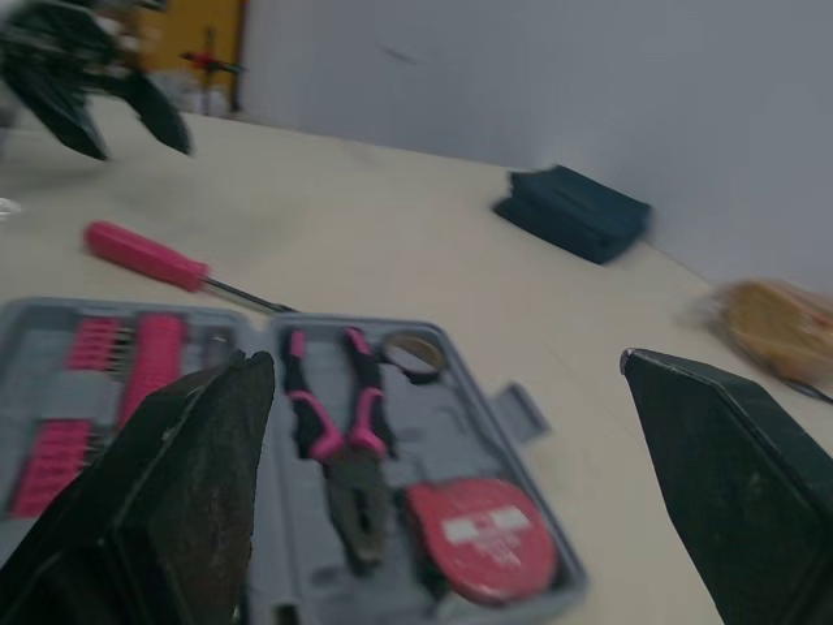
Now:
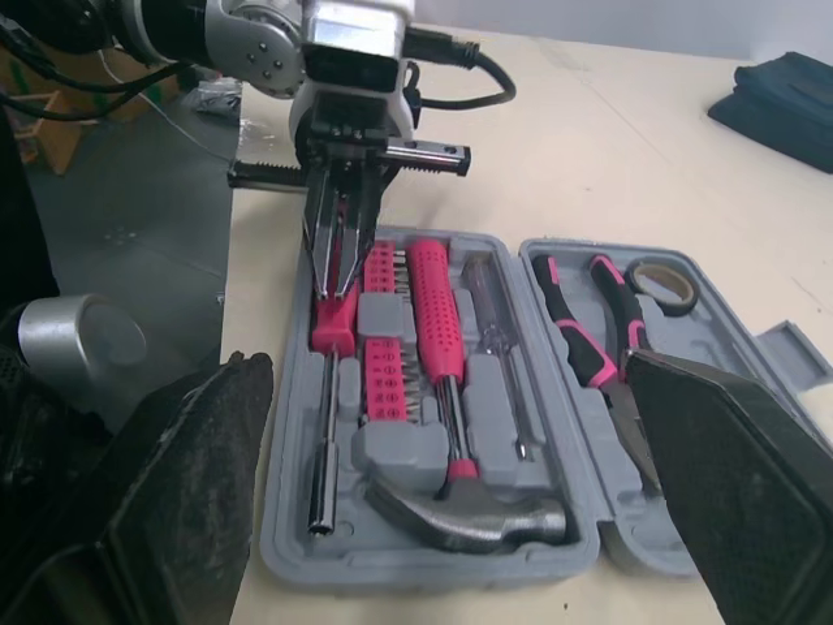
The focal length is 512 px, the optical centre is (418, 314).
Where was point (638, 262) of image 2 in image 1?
[391, 334]
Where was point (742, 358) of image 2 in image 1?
[479, 421]
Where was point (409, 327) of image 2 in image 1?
[109, 408]
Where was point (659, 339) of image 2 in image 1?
[397, 407]
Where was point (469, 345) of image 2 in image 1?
hidden
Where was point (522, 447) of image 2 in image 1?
hidden
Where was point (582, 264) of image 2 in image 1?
[334, 338]
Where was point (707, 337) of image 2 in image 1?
[452, 403]
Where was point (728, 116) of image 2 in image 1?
[509, 213]
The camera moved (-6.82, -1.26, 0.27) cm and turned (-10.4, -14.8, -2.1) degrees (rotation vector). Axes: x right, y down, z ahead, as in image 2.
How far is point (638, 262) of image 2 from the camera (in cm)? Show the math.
Same point in image 1: (391, 334)
Lens distortion: small
Corrected for the turn = (391, 334) rotated by (10.4, 14.8, 2.1) degrees = (527, 241)
Parallax in x = 527 - 638 = -111 px
Pixels from centre = 527 - 418 = 109 px
Depth = (focal length · move right - pixels from centre · move ahead) / parallax = (512 · (-6.82) - 109 · 0.27) / (-111) = (-3491.84 - 29.43) / (-111) = -3521.27 / (-111) = 31.7 cm
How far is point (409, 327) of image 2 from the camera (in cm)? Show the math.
Same point in image 1: (109, 408)
Lens distortion: small
Corrected for the turn = (109, 408) rotated by (10.4, 14.8, 2.1) degrees = (270, 301)
Parallax in x = 270 - 409 = -139 px
Pixels from centre = 270 - 418 = -148 px
Depth = (focal length · move right - pixels from centre · move ahead) / parallax = (512 · (-6.82) - (-148) · 0.27) / (-139) = (-3491.84 - (-39.96)) / (-139) = -3451.88 / (-139) = 24.8 cm
